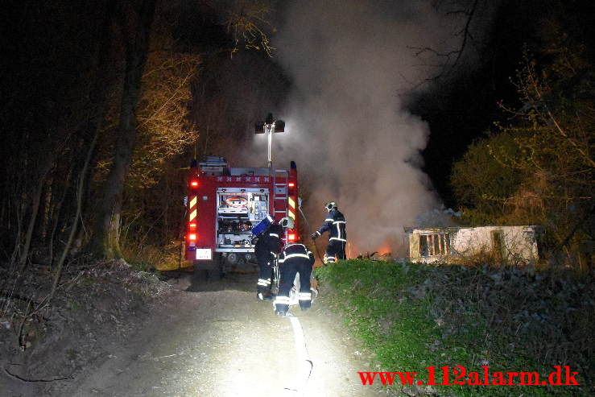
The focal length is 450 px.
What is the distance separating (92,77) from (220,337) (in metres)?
5.29

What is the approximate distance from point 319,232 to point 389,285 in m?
3.08

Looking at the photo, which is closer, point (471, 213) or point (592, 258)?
point (592, 258)

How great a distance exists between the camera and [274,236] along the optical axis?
299 inches

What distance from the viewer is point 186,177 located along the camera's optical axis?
2280 cm

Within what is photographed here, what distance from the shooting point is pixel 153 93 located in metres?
11.9

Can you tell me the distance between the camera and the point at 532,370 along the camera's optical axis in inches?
155

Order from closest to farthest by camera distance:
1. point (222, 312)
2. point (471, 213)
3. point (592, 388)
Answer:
point (592, 388) → point (222, 312) → point (471, 213)

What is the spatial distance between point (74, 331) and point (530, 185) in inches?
638

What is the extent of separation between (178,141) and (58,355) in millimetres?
9184

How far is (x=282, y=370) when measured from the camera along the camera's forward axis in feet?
14.6

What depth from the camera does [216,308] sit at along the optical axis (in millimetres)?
6781

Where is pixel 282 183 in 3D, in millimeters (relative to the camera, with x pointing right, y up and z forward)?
(-364, 364, 10703)

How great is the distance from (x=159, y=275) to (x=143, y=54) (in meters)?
4.62

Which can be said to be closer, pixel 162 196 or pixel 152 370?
pixel 152 370

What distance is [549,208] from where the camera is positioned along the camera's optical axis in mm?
12227

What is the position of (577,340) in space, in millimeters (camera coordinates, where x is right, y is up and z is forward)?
(2661, -1346, 4273)

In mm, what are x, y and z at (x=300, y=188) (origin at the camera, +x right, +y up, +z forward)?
(190, 618, 26562)

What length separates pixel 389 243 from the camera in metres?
19.8

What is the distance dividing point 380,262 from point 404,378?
13.6 feet

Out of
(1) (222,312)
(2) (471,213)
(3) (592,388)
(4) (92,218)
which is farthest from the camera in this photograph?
(2) (471,213)

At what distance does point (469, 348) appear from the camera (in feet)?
14.4

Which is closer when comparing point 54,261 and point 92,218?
point 54,261
